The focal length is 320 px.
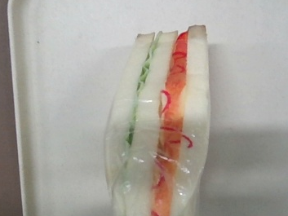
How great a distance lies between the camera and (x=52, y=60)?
0.818 feet

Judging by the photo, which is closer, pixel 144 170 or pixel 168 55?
pixel 144 170

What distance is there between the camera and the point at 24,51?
24.8cm

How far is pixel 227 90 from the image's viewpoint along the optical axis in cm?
24.0

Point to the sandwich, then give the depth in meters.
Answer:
(159, 137), 0.143 meters

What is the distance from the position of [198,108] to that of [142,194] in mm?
49

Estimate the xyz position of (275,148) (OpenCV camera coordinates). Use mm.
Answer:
(104, 32, 241)

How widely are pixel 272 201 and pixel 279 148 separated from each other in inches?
1.74

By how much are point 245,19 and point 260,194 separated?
13.8 centimetres

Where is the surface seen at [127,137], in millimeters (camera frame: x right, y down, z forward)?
(-7, 13, 145)

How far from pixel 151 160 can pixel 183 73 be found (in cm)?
5.4

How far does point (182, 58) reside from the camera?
177mm

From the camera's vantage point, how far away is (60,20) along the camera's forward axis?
9.69 inches

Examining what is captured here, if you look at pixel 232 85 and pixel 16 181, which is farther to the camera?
pixel 16 181

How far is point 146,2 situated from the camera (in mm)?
240

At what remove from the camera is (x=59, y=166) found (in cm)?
25.6

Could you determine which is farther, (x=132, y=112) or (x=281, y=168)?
(x=281, y=168)

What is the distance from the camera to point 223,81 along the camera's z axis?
240mm
